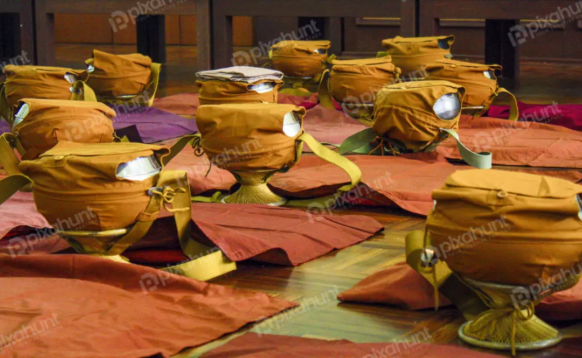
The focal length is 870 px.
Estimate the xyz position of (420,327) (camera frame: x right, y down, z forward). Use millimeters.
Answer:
(269, 308, 1807)

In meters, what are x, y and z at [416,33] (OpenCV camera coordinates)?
(0.83, -0.96, 5.73)

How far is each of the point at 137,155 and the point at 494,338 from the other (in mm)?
964

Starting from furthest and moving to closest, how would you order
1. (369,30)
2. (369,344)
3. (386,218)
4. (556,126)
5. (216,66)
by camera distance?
(369,30) → (216,66) → (556,126) → (386,218) → (369,344)

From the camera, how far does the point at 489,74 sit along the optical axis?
4.13 meters

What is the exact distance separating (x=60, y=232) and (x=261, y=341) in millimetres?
684

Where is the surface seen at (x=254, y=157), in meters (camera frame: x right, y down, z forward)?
(-0.12, -0.07, 2.78)

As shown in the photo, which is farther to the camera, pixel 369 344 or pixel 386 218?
pixel 386 218

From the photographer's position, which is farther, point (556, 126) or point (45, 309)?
point (556, 126)

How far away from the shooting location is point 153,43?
8.13m

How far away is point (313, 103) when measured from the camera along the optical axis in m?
5.02

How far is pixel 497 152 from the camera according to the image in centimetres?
364

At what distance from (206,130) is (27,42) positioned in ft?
14.0

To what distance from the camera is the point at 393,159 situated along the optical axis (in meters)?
3.41

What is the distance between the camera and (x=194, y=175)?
3131mm

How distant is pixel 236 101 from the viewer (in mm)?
3605

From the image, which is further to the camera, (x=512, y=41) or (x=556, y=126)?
(x=512, y=41)

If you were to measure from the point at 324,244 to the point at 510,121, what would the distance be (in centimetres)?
199

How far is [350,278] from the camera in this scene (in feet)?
7.06

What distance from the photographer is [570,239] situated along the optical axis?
1.58 metres

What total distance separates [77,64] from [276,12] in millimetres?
2662

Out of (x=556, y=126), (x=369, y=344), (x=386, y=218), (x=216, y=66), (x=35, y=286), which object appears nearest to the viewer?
(x=369, y=344)

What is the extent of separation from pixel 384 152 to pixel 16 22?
542 cm
